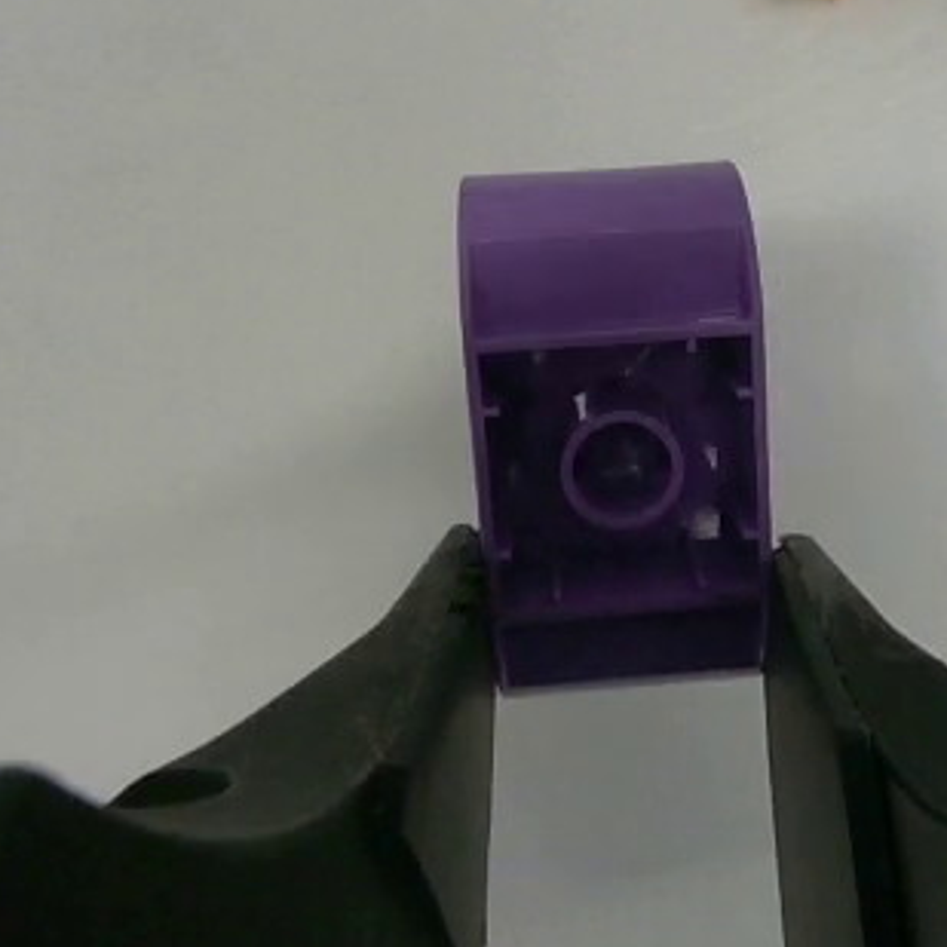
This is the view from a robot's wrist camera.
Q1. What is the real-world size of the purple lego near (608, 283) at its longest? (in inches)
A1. Estimated 2.3in.

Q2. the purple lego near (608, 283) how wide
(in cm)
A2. About 3.2cm, judging by the image.

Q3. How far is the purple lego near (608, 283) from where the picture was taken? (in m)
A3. Estimated at 0.130m.

